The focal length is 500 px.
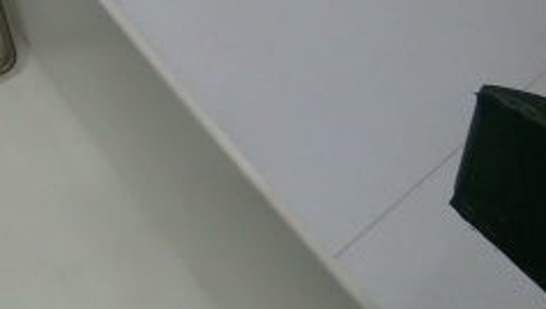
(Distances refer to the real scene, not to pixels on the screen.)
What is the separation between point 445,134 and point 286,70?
90 millimetres

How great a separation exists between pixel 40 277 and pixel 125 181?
0.170 feet

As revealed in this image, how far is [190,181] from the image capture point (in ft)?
0.515

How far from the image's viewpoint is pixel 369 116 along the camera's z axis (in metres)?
0.273

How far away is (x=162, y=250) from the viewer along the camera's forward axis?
0.673 ft

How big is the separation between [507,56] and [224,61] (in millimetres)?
175

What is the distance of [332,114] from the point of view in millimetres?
268

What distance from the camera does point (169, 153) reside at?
0.521 ft

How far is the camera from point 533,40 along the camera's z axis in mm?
337

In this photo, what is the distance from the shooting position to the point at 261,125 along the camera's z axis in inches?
9.93

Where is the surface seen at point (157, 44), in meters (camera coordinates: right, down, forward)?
(-0.062, -0.059, 0.261)

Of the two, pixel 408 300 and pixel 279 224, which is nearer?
pixel 279 224

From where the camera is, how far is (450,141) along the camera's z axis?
0.279 meters

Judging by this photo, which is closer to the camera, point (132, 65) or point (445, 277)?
point (132, 65)

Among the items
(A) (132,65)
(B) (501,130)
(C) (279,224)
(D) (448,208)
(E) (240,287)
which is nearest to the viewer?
(B) (501,130)

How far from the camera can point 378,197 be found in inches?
9.83

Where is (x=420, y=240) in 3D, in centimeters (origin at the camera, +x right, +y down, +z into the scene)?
(6.6, 4.0, 24.4)

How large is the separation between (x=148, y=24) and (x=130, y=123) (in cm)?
11.4

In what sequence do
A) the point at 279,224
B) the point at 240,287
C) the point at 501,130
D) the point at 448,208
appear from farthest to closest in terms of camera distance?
the point at 448,208
the point at 240,287
the point at 279,224
the point at 501,130

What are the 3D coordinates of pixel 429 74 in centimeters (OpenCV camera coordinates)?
(8.7, -4.5, 30.0)

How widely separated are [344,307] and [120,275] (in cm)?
10.6

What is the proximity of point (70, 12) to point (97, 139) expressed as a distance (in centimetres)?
6.2
